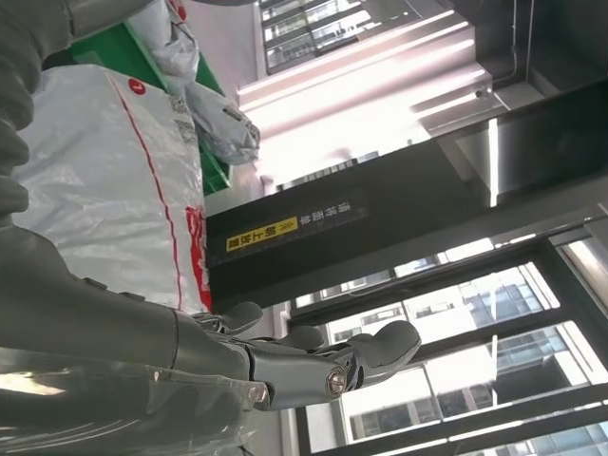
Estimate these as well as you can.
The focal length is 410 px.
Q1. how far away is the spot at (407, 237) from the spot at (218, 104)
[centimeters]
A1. I'd say 36.8cm.

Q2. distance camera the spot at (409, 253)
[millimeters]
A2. 435mm or so.

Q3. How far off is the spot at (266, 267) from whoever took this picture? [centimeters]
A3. The spot at (266, 267) sits about 46.1cm away.

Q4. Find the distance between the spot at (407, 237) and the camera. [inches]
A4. 16.8in.

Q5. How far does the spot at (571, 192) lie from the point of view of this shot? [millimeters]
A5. The camera is 403mm from the spot at (571, 192).

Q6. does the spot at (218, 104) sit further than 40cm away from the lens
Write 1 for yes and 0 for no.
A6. 1

